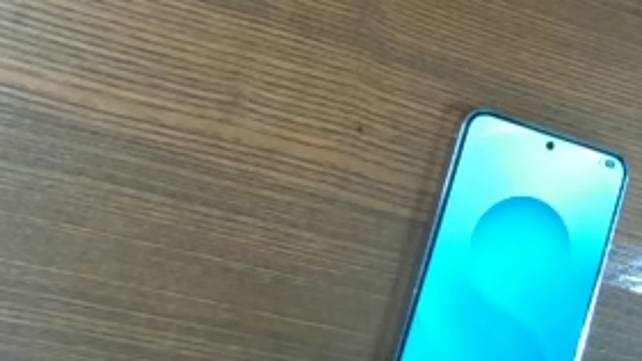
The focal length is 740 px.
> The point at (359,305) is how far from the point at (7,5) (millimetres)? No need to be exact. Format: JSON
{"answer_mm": 162}
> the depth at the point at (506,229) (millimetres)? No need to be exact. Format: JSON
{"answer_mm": 279}
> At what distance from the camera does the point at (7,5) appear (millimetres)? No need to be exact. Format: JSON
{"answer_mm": 244}
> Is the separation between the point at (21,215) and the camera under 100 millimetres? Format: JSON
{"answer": false}
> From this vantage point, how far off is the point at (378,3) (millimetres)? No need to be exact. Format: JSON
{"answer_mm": 271}
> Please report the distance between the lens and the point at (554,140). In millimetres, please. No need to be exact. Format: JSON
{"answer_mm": 280}
